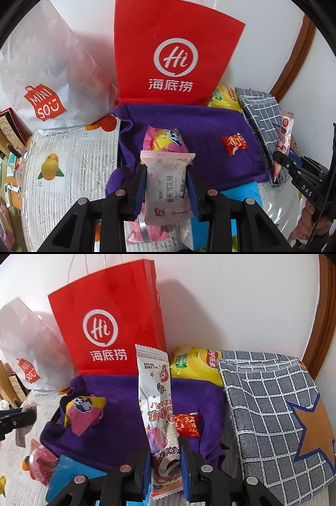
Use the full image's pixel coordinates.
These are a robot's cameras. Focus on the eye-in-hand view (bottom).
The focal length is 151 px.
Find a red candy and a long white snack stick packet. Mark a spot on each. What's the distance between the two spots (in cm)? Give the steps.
Red candy: at (186, 425), depth: about 24.0 cm
Long white snack stick packet: at (157, 407), depth: about 9.7 cm
Gap in the image plane: about 5.2 cm
Depth gap = 24.0 - 9.7 = 14.3 cm
Total distance = sqrt(gap in the image plane^2 + depth gap^2) = sqrt(5.2^2 + 14.3^2) = 15.2 cm
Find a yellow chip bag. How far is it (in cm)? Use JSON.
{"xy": [197, 365], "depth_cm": 32.0}
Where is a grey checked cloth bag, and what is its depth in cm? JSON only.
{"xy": [277, 419], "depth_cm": 22.8}
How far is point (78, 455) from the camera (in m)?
0.23
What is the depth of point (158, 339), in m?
0.28
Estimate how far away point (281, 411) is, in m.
0.23
